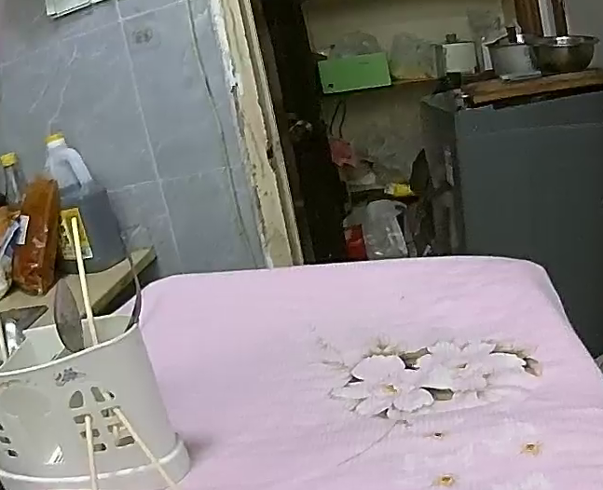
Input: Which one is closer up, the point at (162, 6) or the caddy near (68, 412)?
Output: I'd say the caddy near (68, 412).
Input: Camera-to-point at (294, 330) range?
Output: 61.2 cm.
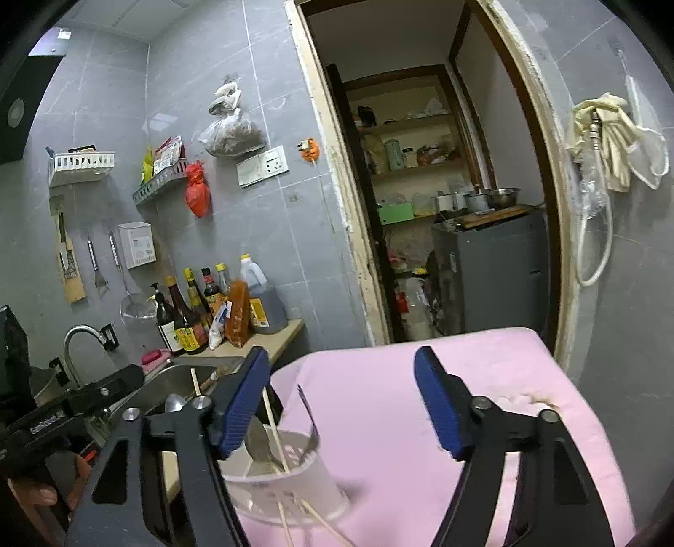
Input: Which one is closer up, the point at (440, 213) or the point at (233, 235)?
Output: I'd say the point at (233, 235).
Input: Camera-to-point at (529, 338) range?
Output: 39.7 cm.
